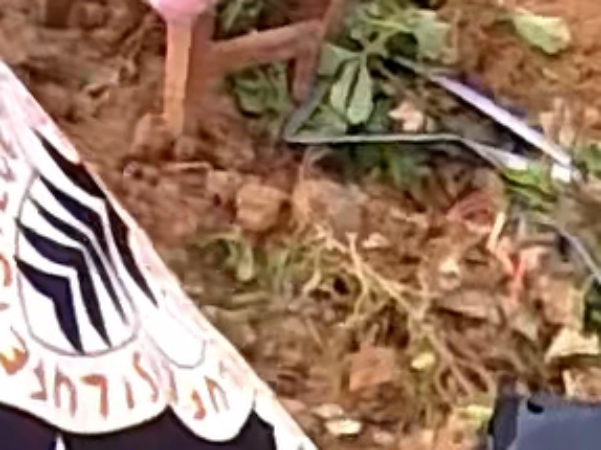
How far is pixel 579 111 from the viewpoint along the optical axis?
1217 mm

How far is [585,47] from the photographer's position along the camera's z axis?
4.129 feet

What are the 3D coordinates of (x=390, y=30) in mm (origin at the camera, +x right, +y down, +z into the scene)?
(87, -188, 1240)

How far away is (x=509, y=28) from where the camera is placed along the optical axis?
1.268 m

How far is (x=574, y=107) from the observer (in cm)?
121.9

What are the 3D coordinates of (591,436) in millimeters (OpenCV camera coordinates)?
(193, 139, 861)

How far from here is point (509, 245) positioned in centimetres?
111.0

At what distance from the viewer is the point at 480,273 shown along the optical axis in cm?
110.0

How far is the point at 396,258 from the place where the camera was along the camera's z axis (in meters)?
1.102

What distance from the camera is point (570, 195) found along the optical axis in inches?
43.86

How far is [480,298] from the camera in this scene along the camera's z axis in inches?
42.52
